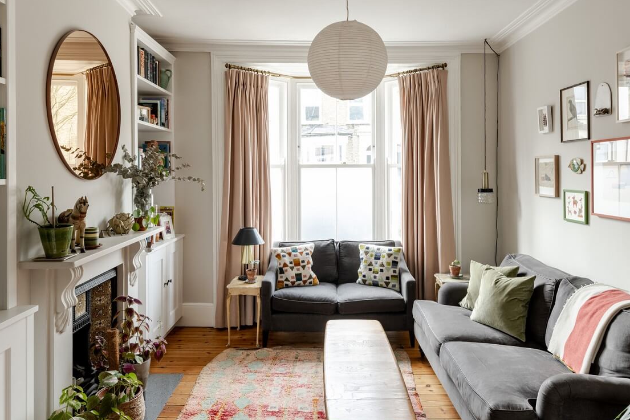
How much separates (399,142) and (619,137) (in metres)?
2.36

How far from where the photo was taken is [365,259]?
4469 mm

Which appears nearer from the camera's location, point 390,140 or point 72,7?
point 72,7

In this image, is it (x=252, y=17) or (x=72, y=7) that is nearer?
(x=72, y=7)

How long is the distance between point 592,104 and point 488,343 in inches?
66.1

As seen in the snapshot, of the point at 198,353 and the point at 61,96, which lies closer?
the point at 61,96

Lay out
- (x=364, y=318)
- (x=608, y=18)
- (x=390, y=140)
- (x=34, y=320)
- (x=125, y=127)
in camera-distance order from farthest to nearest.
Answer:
(x=390, y=140)
(x=364, y=318)
(x=125, y=127)
(x=608, y=18)
(x=34, y=320)

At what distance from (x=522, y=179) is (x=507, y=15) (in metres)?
1.38

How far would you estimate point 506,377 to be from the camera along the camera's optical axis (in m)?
2.32

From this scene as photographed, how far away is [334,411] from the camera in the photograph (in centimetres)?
218

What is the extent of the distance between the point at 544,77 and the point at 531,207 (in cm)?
106

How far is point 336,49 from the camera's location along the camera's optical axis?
233 cm

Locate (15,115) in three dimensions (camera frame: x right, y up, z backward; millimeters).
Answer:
(-1330, 418, -2122)

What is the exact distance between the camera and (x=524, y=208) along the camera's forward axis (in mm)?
4085

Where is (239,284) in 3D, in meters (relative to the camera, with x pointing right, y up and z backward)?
(-0.67, -0.67, -4.22)

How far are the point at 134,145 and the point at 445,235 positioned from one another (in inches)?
114

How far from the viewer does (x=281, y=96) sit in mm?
4973

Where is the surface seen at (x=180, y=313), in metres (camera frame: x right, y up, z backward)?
(-1.32, -1.01, -4.61)

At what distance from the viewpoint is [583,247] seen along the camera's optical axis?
3.14 metres

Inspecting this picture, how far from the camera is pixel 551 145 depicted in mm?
3581

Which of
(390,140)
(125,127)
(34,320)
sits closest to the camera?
(34,320)

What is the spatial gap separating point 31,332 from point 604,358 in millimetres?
2663

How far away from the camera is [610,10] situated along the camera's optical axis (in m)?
2.80
